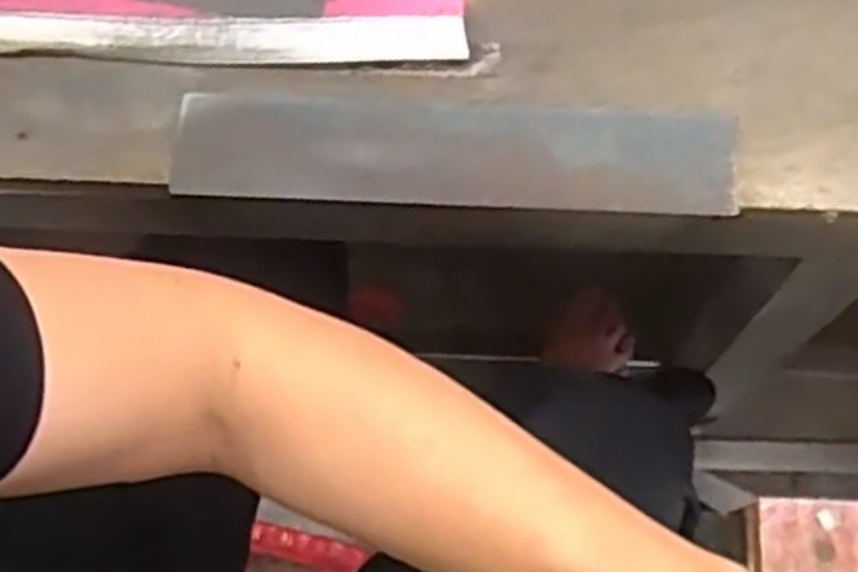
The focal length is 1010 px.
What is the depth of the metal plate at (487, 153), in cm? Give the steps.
Opposite edges: (175, 139), (736, 164)
Physical span ≈ 25.0 cm
Span in pixels = √((736 − 175)² + (164 − 139)²) = 562 px
Distance from the camera = focal length × physical span / span in pixels = 1010 × 25.0 / 562 = 44.9 cm
